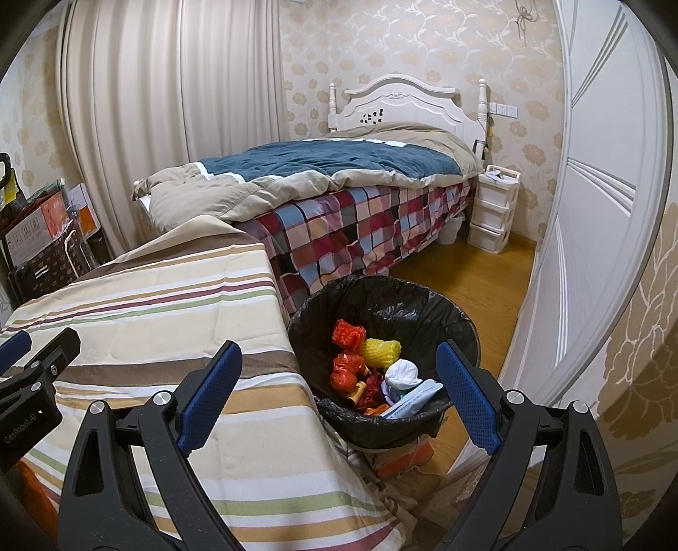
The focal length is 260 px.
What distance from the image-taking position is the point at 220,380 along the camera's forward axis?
0.09 meters

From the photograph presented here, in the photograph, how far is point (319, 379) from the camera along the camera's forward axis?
0.36 m

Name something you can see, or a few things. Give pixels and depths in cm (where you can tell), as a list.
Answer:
- white paper ball (403, 373): 36.1 cm
- bed (339, 187): 74.9 cm
- flat white packet (418, 396): 31.5 cm
- white panelled wardrobe door (593, 212)
- trash bin (384, 297): 45.4 cm
- wooden floor (475, 276): 142.5 cm

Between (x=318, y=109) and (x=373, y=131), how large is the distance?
892mm

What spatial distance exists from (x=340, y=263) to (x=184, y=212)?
479 millimetres

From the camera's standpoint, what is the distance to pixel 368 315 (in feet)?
1.50

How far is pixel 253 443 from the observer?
15.7 centimetres

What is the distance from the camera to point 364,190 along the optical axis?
2.682ft

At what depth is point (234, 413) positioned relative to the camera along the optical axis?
177 millimetres

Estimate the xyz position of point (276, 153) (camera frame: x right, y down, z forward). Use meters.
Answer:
(-0.379, -0.722, 1.423)

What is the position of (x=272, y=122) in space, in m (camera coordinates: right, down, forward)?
(-0.658, -1.465, 2.179)

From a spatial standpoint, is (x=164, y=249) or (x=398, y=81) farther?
(x=398, y=81)

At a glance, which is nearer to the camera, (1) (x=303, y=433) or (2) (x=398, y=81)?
(1) (x=303, y=433)

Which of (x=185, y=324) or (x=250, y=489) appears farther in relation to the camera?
(x=185, y=324)

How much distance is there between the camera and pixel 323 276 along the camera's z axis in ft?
2.52

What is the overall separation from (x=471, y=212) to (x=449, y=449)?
156.2cm

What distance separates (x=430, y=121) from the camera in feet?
5.80

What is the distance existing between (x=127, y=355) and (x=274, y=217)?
459mm
